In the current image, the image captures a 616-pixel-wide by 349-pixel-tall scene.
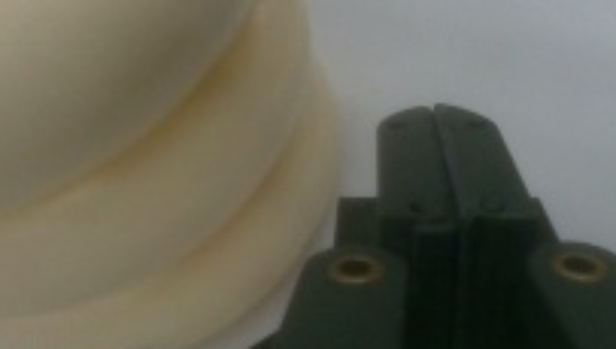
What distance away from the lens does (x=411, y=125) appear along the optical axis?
0.354ft

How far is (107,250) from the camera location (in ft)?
0.395

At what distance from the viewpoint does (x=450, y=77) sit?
0.604 ft

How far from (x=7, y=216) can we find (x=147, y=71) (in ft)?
0.114

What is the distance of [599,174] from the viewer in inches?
6.22

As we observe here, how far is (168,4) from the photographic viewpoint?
99 mm

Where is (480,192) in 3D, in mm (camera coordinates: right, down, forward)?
(22, 2, 81)

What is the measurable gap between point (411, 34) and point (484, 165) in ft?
0.379

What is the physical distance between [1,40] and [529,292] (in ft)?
0.208

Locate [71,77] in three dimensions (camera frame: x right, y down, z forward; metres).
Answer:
(-0.033, -0.014, 0.094)

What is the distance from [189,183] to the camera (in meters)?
0.122

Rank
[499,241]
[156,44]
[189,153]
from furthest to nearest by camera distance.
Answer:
1. [189,153]
2. [156,44]
3. [499,241]

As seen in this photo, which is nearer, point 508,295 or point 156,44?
point 508,295

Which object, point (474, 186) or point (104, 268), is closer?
point (474, 186)

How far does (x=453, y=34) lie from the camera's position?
19.2cm

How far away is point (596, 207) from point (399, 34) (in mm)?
78

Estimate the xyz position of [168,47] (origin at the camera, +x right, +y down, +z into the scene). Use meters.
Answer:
(-0.021, -0.020, 0.102)

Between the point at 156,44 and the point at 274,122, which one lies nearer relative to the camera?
the point at 156,44

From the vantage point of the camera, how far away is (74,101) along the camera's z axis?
0.096 meters

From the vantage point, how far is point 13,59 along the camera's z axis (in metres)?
0.079

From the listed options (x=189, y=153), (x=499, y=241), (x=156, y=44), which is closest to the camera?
(x=499, y=241)

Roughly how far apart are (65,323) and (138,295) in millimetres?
15
